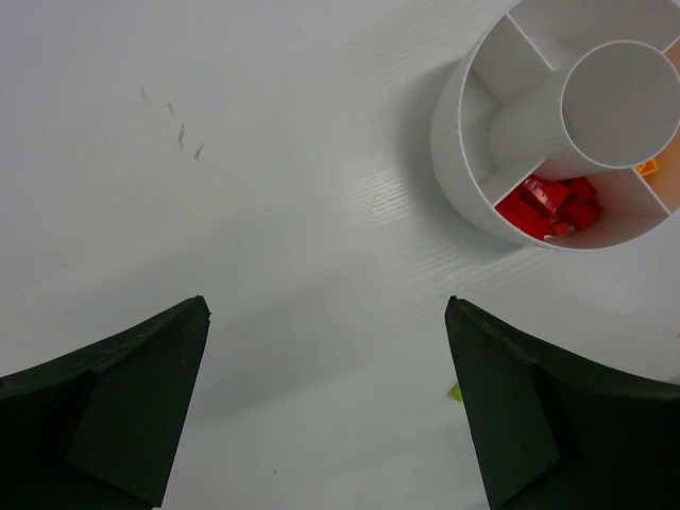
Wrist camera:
The surface at x=400, y=24 is how far from the camera?
Approximately 12 inches.

Measure how far the surface at x=400, y=24 and the surface at x=584, y=452 are from each other.
Approximately 12 inches.

Can you measure the surface at x=557, y=334 to the surface at x=211, y=84?
Approximately 13 inches.

